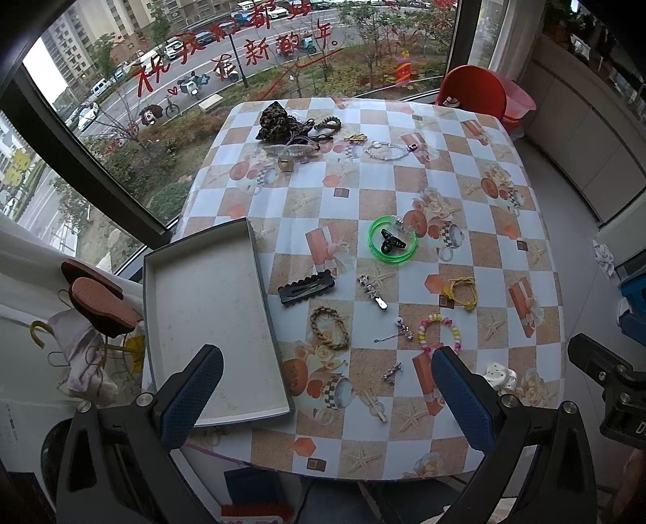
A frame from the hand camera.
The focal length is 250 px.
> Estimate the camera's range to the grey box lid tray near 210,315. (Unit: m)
0.348m, roughly.
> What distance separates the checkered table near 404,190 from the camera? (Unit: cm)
40.6cm, roughly.
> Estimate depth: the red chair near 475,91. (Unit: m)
Roughly 0.727m from the viewpoint.
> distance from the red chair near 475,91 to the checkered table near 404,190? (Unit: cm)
Roughly 91.0cm.
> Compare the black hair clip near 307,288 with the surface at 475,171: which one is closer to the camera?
the black hair clip near 307,288
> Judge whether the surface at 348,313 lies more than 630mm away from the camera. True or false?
False
